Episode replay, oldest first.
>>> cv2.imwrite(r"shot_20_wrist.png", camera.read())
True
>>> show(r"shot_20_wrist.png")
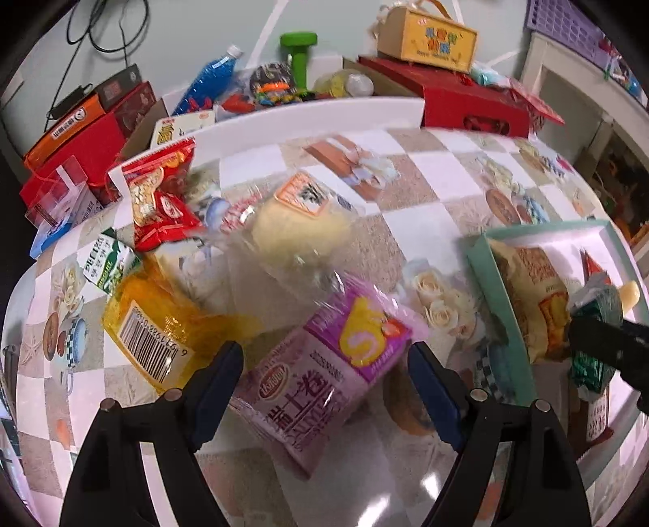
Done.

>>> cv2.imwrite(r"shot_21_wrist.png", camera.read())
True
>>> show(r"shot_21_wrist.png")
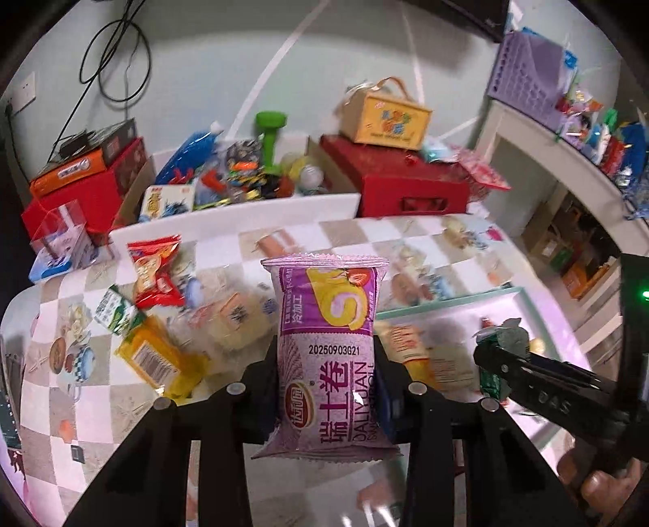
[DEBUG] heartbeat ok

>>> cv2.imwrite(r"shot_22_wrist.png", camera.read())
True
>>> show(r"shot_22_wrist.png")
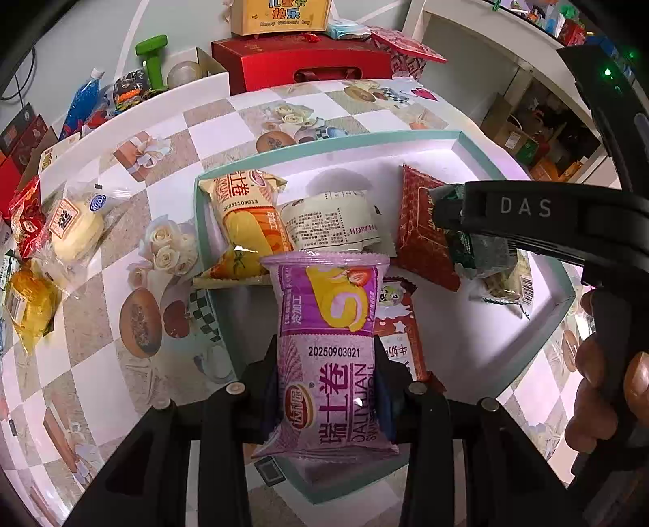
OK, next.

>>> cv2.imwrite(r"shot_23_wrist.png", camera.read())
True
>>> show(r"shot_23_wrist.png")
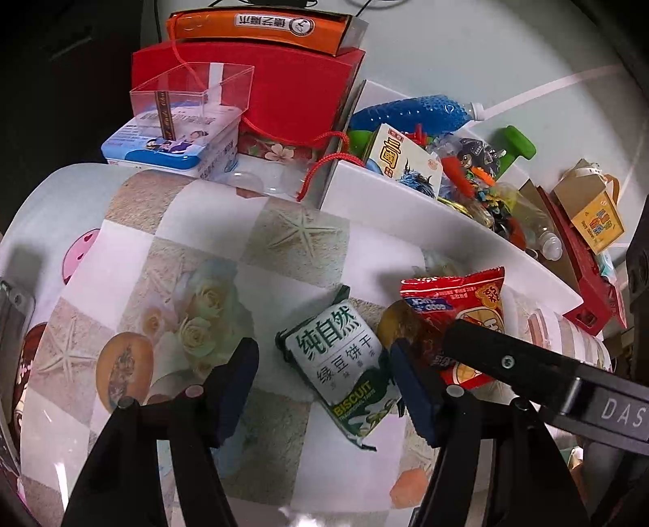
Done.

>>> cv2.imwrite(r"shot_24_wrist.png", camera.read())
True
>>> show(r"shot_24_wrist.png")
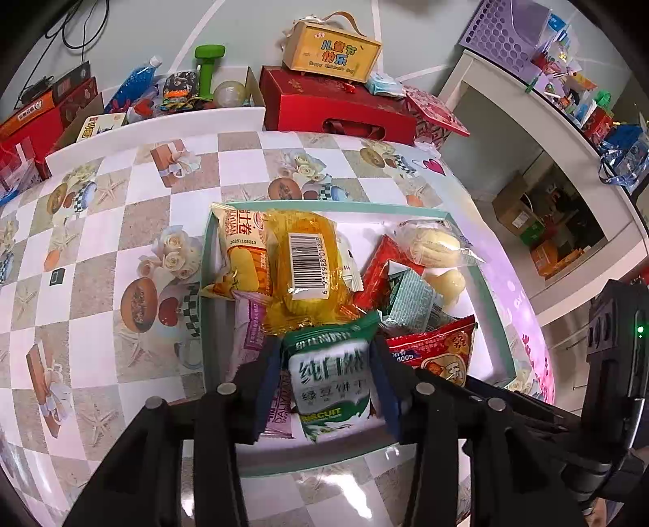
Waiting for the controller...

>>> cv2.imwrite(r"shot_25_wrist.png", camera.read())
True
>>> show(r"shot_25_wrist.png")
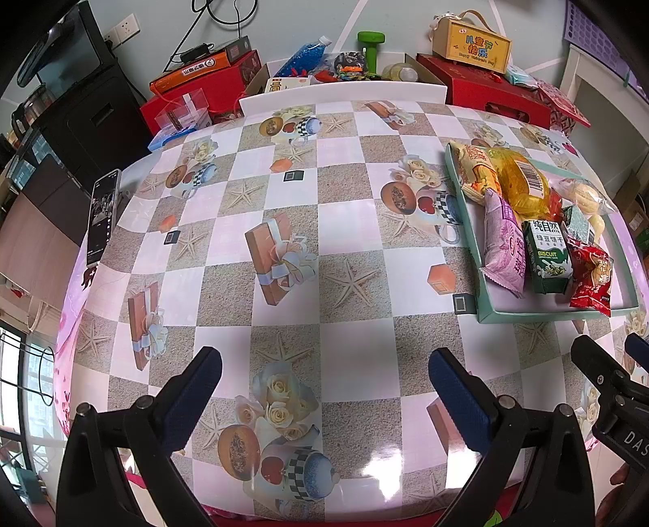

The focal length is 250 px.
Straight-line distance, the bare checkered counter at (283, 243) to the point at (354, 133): 21.2 cm.
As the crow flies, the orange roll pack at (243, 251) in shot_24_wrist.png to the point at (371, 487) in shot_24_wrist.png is 22.6 cm.
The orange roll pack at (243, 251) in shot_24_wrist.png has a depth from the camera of 18.4 cm.
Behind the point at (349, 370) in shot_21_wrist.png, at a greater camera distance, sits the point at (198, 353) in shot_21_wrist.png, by 12.9 cm.
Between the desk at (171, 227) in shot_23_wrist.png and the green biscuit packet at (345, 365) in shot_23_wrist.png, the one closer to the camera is the green biscuit packet.
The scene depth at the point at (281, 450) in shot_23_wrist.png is 10.7 cm.
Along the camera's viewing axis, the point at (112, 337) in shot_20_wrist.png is 10.2 cm out.
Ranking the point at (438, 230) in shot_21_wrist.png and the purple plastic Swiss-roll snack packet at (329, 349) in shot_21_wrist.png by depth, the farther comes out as the point at (438, 230) in shot_21_wrist.png.
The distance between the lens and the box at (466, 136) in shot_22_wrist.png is 22.4 cm.
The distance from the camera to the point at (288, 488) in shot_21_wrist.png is 16.0 cm.
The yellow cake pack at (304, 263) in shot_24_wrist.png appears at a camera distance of 16.4 cm.
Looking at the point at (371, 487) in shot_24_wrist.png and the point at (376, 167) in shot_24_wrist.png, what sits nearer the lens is the point at (371, 487) in shot_24_wrist.png.
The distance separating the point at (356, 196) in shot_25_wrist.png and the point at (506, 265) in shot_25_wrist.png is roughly 17.3 cm.
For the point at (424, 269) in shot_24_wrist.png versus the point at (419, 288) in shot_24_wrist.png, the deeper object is the point at (424, 269) in shot_24_wrist.png.
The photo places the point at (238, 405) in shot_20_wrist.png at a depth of 10.4 cm.
